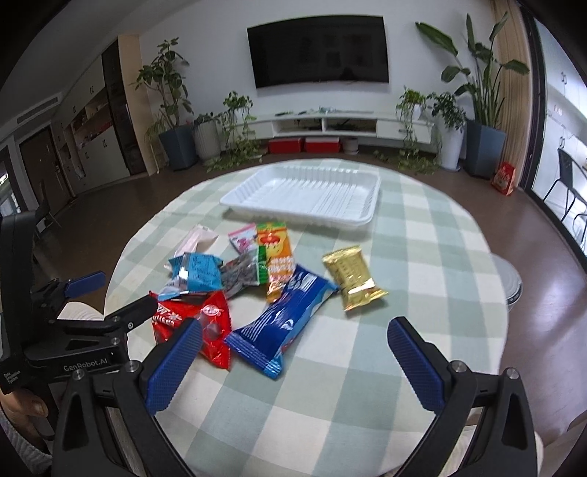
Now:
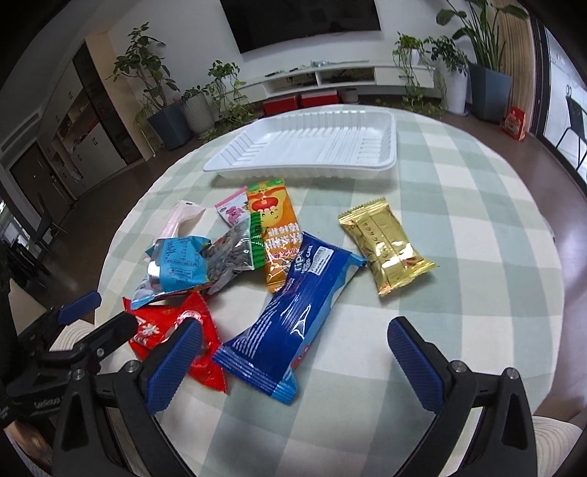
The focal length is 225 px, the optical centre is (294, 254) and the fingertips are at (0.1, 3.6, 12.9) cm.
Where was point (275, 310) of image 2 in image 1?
[273, 311]
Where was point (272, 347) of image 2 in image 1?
[268, 335]
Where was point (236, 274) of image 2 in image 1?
[244, 287]
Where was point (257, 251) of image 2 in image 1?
[262, 272]
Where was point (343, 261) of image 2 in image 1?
[322, 285]
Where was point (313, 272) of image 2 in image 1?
[301, 290]
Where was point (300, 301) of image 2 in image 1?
[290, 307]
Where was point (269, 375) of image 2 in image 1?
[264, 355]
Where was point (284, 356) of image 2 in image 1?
[276, 342]
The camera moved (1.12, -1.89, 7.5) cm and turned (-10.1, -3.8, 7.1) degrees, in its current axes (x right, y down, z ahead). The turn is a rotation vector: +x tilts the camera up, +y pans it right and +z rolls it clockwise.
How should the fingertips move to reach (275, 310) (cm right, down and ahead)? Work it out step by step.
Match in image 1: (273, 311)
Lens distortion: small
Without the rotation = (273, 311) rotated by (10.1, 3.8, -7.1) degrees = (293, 271)
Disparity in y = 271 - 310 = -39 px
Pixels from centre = 271 - 254 = 17 px
Depth = (focal length × move down - pixels from centre × move ahead) / disparity = (225 × (-1.89) - 17 × 7.5) / (-39) = (-425.25 - 127.5) / (-39) = -552.75 / (-39) = 14.2 cm
Right of the camera = (x - centre x) × depth / focal length = (275 - 294) × 14.2 / 225 = -1.2 cm
Down from the camera = (y - centre y) × depth / focal length = (310 - 254) × 14.2 / 225 = 3.5 cm
Offset = (right, down, depth) - fingertips = (-1.2, 3.5, 14.2) - (0.1, 3.6, 12.9) = (-1.3, -0.1, 1.3) cm
If I closed now, would that point be between the fingertips? maybe
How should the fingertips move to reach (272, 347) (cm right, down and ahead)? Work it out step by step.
Match in image 1: (268, 335)
Lens distortion: small
Without the rotation = (268, 335) rotated by (10.1, 3.8, -7.1) degrees = (291, 294)
Disparity in y = 294 - 347 = -53 px
Pixels from centre = 294 - 254 = 40 px
Depth = (focal length × move down - pixels from centre × move ahead) / disparity = (225 × (-1.89) - 40 × 7.5) / (-53) = (-425.25 - 300) / (-53) = -725.25 / (-53) = 13.7 cm
Right of the camera ≈ -1.5 cm
Down from the camera ≈ 6.0 cm
Offset = (right, down, depth) - fingertips = (-1.5, 6.0, 13.7) - (0.1, 3.6, 12.9) = (-1.6, 2.4, 0.8) cm
If I closed now, would that point be between the fingertips? no
